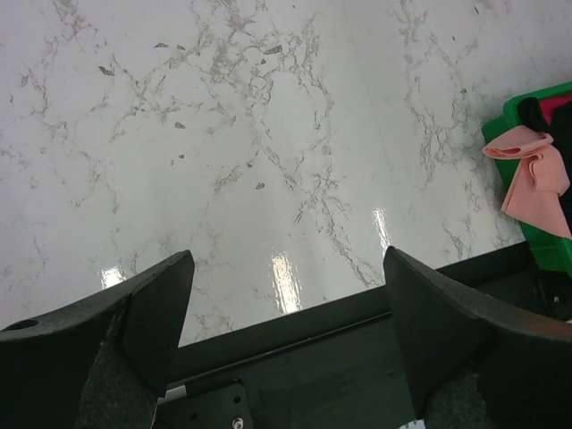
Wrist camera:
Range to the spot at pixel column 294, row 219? Its depth is about 385 mm.
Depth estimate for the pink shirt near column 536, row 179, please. About 414 mm from the camera.
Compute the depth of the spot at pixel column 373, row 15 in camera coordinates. Roughly 470 mm from the viewpoint.
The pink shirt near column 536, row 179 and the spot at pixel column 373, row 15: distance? Estimated: 297 mm.
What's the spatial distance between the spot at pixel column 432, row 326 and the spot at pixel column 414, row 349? 19 mm
